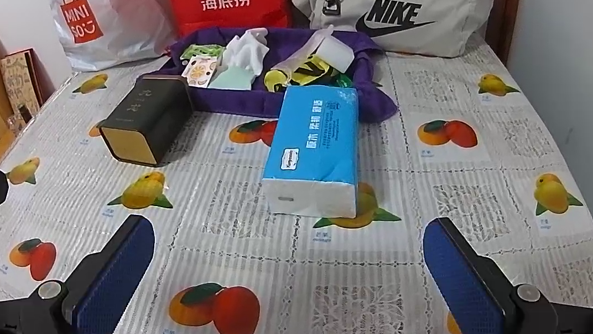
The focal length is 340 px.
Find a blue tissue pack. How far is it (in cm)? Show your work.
Position in the image: (311, 163)
Endpoints: (270, 150), (357, 152)
Size in pixels = √((357 - 270)² + (152 - 150)²) = 87 px
Physical size ≈ 8.6 cm
Depth = focal length · physical size / size in pixels = 340 · 8.6 / 87 = 33.6 cm
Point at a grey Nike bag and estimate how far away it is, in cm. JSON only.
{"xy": [415, 3], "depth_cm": 53.1}
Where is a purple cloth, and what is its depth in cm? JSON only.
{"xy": [255, 103], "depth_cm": 46.4}
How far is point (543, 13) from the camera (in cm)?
53.2
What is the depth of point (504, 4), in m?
0.65
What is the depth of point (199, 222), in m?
0.34
